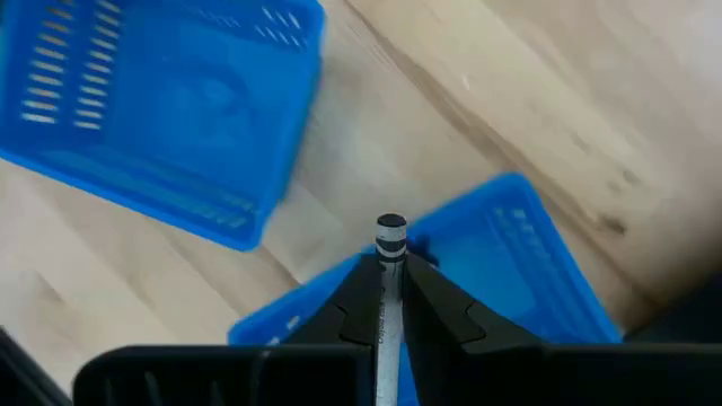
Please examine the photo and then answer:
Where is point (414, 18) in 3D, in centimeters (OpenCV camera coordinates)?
(2.9, -10.1, 19.5)

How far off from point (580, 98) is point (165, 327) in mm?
285

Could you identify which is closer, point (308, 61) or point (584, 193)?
point (308, 61)

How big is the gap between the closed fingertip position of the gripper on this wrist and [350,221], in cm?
10.7

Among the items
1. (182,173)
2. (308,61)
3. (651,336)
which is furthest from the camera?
(182,173)

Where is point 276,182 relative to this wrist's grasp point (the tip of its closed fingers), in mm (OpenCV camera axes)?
(-47, -29, 52)

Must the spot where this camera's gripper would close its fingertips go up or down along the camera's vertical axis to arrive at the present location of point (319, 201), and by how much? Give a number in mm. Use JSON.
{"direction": "up", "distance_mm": 21}

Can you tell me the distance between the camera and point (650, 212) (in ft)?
0.613

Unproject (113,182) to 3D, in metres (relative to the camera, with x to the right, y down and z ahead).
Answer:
(-0.125, -0.012, 0.184)

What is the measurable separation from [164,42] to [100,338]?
0.204 metres

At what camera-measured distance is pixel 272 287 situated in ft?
0.745

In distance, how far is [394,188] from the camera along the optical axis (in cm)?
20.8

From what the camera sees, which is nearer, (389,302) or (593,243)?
(389,302)

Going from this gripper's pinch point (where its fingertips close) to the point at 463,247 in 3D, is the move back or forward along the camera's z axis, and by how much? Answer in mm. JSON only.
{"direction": "forward", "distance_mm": 95}

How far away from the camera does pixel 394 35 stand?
0.198 meters

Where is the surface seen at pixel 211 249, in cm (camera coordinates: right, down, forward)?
(-9.4, 2.8, 23.1)

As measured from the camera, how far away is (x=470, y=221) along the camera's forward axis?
201 millimetres

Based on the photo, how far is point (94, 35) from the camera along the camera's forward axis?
20.6 cm

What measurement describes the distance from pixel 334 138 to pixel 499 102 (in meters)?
0.092

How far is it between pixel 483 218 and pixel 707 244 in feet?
0.366

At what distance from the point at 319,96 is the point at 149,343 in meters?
0.200

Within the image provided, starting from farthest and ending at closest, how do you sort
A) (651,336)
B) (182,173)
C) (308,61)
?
(182,173)
(651,336)
(308,61)

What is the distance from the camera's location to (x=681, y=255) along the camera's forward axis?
187mm

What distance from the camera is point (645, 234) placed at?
0.618ft

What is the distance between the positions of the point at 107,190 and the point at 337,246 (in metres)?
0.120

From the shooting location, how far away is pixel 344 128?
0.209 metres

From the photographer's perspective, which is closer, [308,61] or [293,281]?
[308,61]
